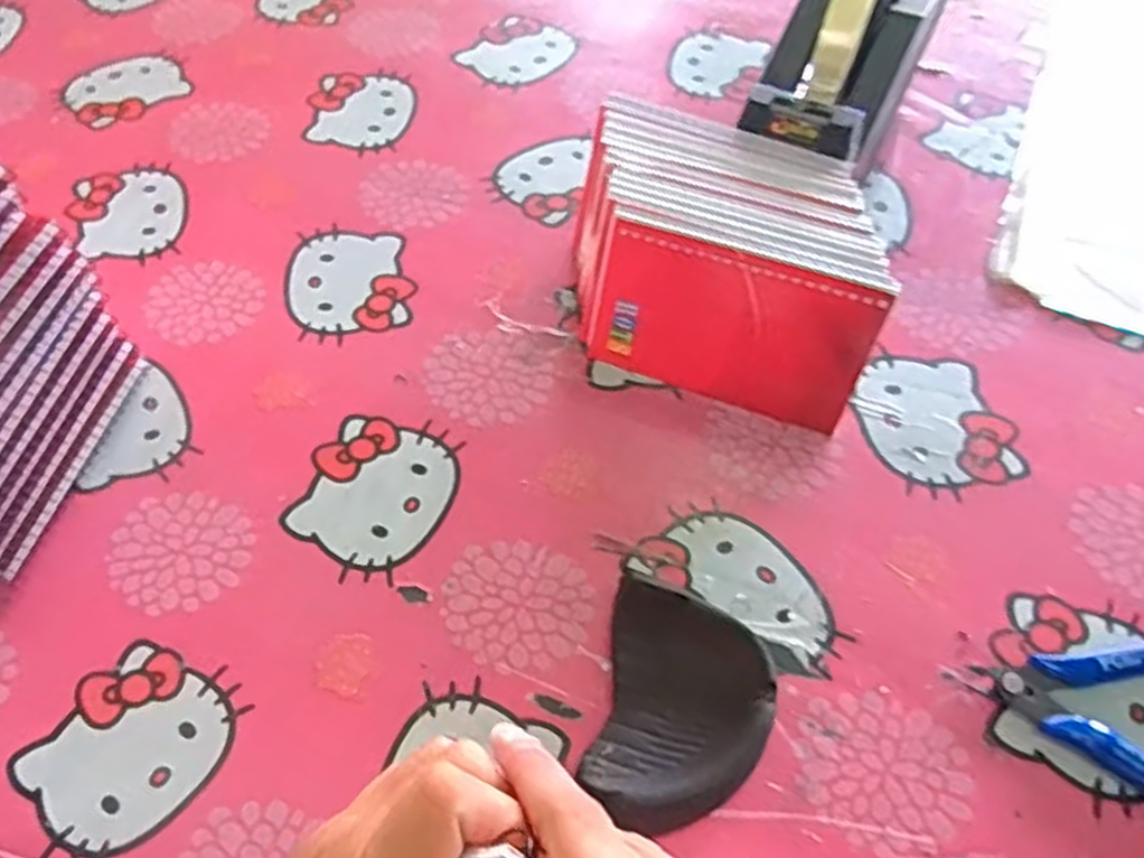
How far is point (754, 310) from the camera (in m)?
0.408
